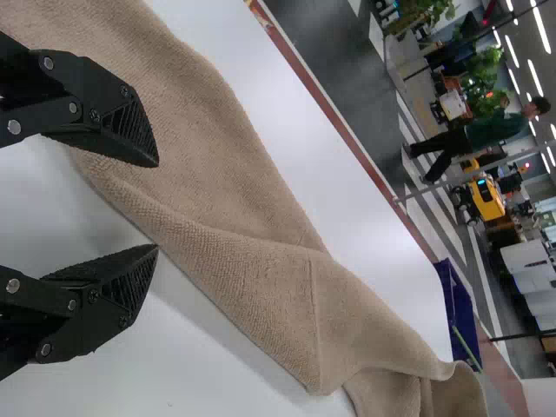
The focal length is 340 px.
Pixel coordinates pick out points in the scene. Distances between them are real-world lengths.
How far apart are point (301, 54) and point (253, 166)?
2991 mm

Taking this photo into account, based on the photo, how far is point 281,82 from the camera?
1.506 ft

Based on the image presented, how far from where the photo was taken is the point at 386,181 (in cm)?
357.4

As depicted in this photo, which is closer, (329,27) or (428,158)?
(329,27)

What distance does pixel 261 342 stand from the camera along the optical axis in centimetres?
25.6

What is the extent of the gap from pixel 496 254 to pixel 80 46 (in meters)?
9.299

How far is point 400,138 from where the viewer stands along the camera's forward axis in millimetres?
4922

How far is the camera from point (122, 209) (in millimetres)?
212

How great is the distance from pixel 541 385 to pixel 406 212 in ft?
13.279

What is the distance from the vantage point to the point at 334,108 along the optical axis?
314.3 centimetres

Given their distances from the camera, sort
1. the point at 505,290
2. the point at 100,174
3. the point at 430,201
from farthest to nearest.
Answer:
the point at 505,290 > the point at 430,201 > the point at 100,174

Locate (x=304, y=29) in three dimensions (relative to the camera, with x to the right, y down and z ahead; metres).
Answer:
(0.263, -1.703, 3.294)

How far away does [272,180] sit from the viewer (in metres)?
0.306

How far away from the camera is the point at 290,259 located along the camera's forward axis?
27.6 cm

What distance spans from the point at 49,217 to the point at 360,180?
1.510ft

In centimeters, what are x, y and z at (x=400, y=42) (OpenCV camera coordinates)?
(293.6, -390.7, 810.5)

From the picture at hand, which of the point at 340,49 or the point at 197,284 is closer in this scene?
the point at 197,284
